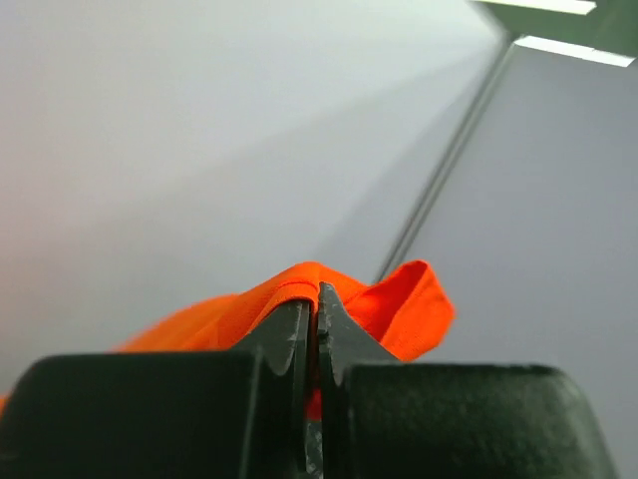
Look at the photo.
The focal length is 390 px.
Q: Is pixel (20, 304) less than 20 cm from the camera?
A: nope
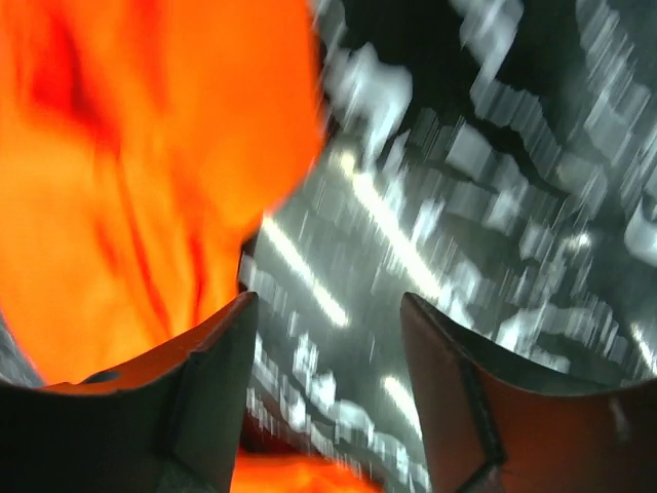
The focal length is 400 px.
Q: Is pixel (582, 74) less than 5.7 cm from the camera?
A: nope
